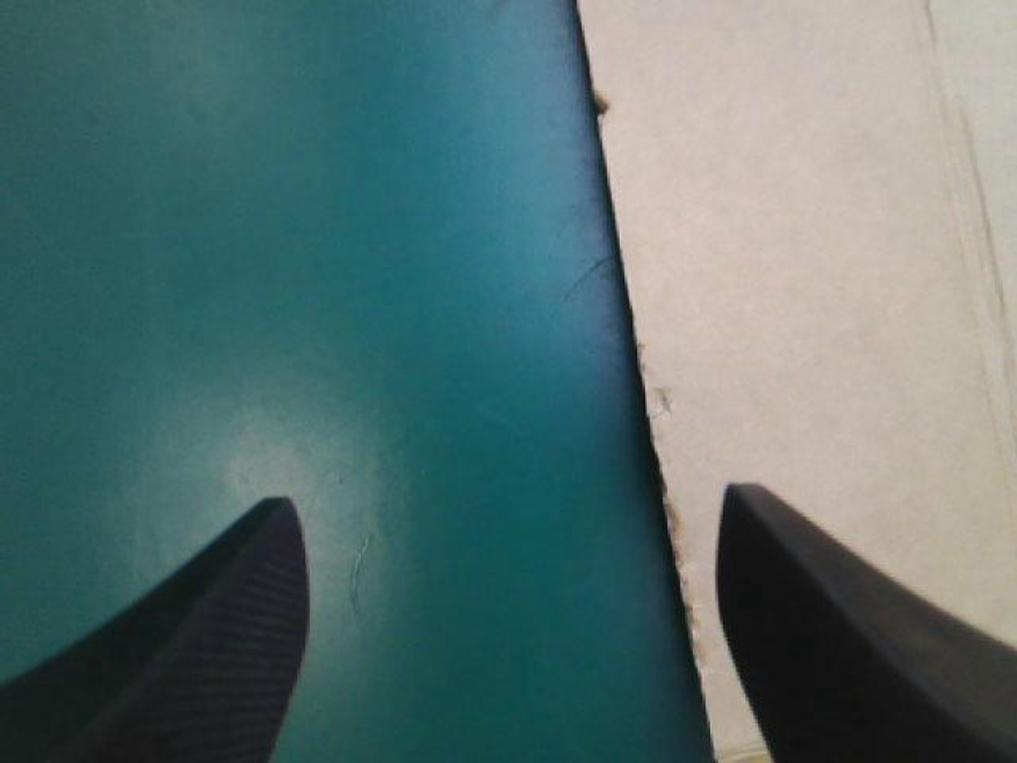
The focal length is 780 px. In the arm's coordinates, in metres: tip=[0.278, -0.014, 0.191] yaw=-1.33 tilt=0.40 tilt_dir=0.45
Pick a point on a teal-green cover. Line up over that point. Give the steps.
Teal-green cover: at (320, 239)
Spot straight below the gripper: (541, 455)
Error right in the image ≈ -0.068 m
Error up in the image ≈ 0.069 m
Image right, in the arm's axes = (cos(yaw), sin(yaw)) = (cos(-1.33), sin(-1.33)) = (0.238, -0.971)
Image up, in the arm's axes = (-sin(yaw), cos(yaw)) = (0.971, 0.238)
Move = error right * image right + error up * image up = -0.068 * (0.238, -0.971) + 0.069 * (0.971, 0.238) = (0.051, 0.082) m
Target = tip + move = (0.278, -0.014) + (0.051, 0.082) = (0.329, 0.068) m
Length of the move = sqrt(0.051^2 + 0.082^2) = 0.097 m
Lined up before the move (within 0.02 m)? 0.097 >= 0.02, so no
